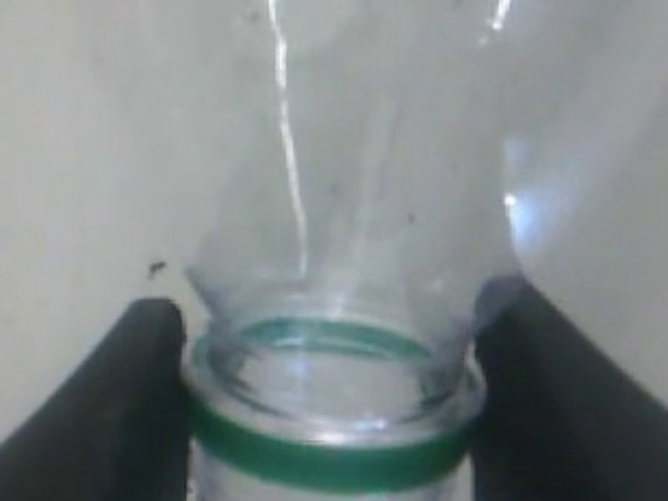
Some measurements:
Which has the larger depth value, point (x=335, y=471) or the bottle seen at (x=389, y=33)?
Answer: the bottle seen at (x=389, y=33)
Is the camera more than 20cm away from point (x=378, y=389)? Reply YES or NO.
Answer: NO
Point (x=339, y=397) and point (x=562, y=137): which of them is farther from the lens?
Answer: point (x=562, y=137)
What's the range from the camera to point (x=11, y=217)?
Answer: 15.9cm
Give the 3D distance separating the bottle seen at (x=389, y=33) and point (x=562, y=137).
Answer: 2.6cm
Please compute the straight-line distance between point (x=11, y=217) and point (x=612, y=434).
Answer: 10.0cm
